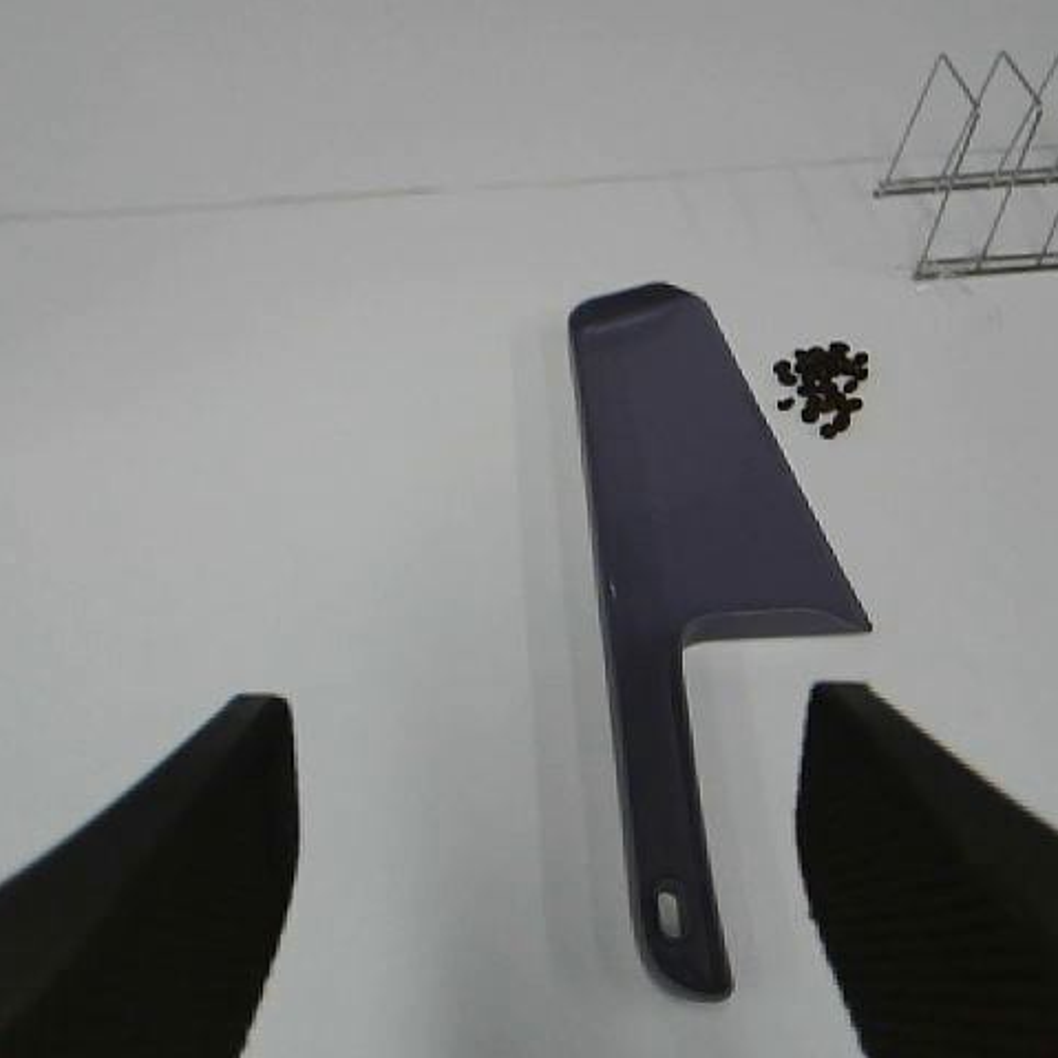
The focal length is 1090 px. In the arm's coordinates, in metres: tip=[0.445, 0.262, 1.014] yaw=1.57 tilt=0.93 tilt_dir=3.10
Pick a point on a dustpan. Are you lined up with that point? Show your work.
Dustpan: at (703, 482)
Spot straight below the gripper: (477, 1038)
Gap right in the picture ≈ 0.098 m
Gap up in the picture ≈ 0.229 m
Picture right, in the arm's axes = (cos(yaw), sin(yaw)) = (cos(1.57), sin(1.57)) = (0.001, 1.000)
Picture up, in the arm's axes = (-sin(yaw), cos(yaw)) = (-1.000, 0.001)
Move = gap right · picture right + gap up · picture up = 0.098 · (0.001, 1.000) + 0.229 · (-1.000, 0.001) = (-0.229, 0.098) m
Target = tip + move = (0.445, 0.262) + (-0.229, 0.098) = (0.216, 0.360) m
Length of the move = √((-0.229)² + 0.098²) = 0.249 m
Lined up (within 0.02 m)? 0.249 ≥ 0.02, so no
